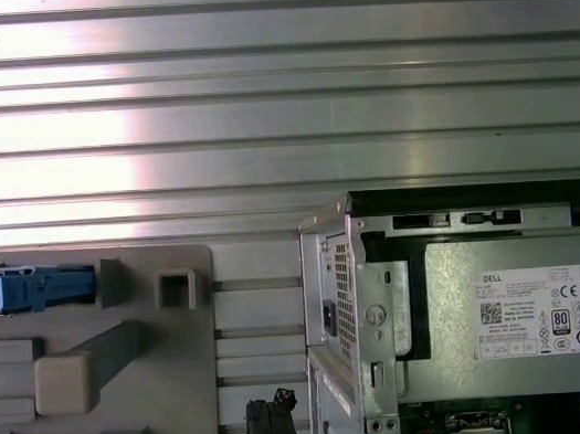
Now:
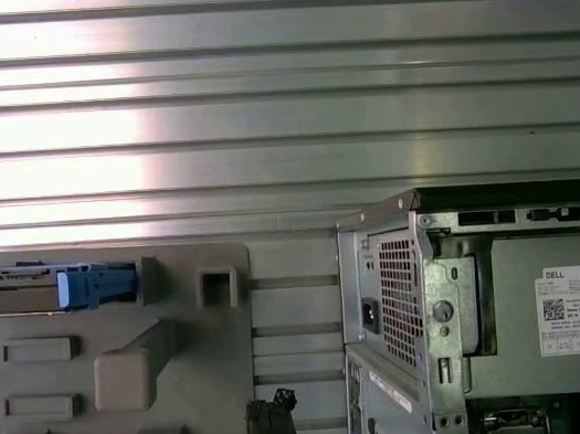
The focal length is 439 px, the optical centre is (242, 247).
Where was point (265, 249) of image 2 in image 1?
[230, 250]
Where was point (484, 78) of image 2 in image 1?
[449, 80]
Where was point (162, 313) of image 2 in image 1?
[125, 314]
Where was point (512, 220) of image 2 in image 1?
[447, 223]
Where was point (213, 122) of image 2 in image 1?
[177, 124]
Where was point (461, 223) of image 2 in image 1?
[395, 227]
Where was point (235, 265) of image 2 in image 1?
[195, 267]
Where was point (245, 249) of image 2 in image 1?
[209, 251]
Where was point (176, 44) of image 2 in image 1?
[140, 46]
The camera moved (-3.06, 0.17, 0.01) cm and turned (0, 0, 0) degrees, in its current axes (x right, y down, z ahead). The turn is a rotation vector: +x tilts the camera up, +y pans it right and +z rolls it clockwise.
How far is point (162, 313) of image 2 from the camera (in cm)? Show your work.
In image 1: (125, 314)
Lens distortion: small
With the camera's turn undone = (125, 314) rotated by (0, 0, 0) degrees = (125, 314)
Parallax in x = 125 - 162 = -37 px
Pixels from centre = 125 - 242 = -117 px
Depth = (focal length × move right - pixels from centre × move ahead) / parallax = (439 × (-3.06) - (-117) × 0.01) / (-37) = (-1343.34 - (-1.17)) / (-37) = -1342.17 / (-37) = 36.3 cm
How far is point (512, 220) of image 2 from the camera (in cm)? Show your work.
In image 1: (447, 223)
Lens distortion: small
With the camera's turn undone = (447, 223) rotated by (0, 0, 0) degrees = (447, 223)
Parallax in x = 447 - 512 = -65 px
Pixels from centre = 447 - 242 = 205 px
Depth = (focal length × move right - pixels from centre × move ahead) / parallax = (439 × (-3.06) - 205 × 0.01) / (-65) = (-1343.34 - 2.05) / (-65) = -1345.39 / (-65) = 20.7 cm
